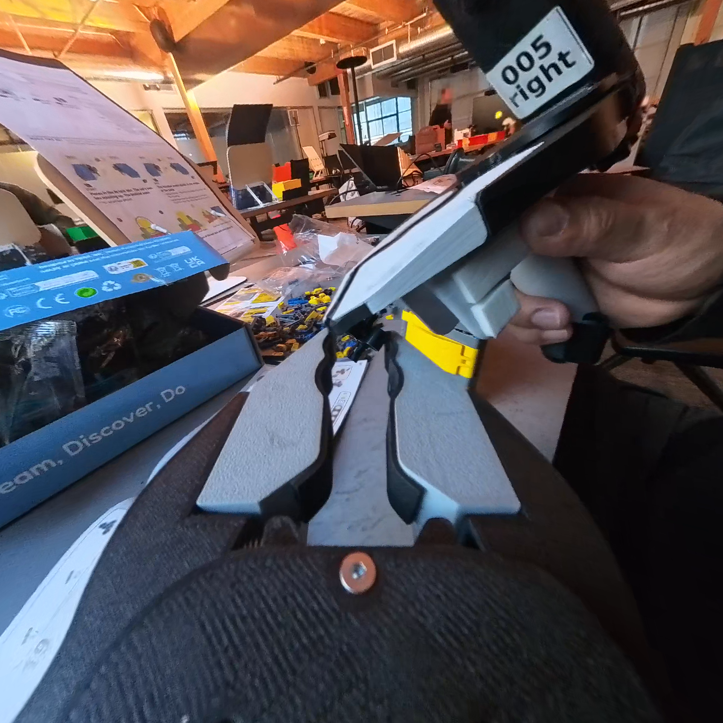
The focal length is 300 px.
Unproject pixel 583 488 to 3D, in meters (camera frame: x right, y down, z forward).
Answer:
(0.151, 0.086, 0.206)

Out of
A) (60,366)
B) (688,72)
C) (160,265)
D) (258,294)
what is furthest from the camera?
(688,72)

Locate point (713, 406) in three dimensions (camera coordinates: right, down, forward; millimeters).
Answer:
(1176, 149, 1014)

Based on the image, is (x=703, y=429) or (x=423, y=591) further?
(x=703, y=429)

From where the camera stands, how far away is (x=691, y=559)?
0.567 feet

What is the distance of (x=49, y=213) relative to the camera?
1.452 m

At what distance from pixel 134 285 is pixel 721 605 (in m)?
0.398

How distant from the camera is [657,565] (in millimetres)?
179

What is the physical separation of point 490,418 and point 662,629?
0.184 meters

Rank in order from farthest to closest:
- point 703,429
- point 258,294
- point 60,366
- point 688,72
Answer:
point 688,72, point 258,294, point 703,429, point 60,366

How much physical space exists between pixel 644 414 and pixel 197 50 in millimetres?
7481

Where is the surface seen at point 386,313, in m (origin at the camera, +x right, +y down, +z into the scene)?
(0.035, -0.067, 0.423)

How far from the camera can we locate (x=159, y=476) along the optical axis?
0.069 metres

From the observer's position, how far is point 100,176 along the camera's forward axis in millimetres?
452

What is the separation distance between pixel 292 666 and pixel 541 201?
15.2 centimetres

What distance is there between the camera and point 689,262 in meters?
0.135

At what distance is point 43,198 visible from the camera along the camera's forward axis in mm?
3318

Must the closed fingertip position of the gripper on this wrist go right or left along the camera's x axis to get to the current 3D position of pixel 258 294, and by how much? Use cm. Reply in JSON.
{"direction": "left", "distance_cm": 19.8}

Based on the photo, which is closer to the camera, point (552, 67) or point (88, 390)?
point (552, 67)

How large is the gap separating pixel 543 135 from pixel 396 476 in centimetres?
14.3

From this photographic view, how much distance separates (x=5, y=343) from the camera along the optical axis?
0.190m

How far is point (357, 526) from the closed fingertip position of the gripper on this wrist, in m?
0.118

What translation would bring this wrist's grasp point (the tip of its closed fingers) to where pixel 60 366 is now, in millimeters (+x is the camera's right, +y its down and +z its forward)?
(-204, 18, 54)

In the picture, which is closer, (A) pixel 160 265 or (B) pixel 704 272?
(B) pixel 704 272

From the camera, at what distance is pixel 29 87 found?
18.40 inches

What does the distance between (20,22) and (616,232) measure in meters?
7.518

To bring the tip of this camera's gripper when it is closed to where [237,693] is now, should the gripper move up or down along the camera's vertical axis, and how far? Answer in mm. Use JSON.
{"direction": "down", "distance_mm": 57}
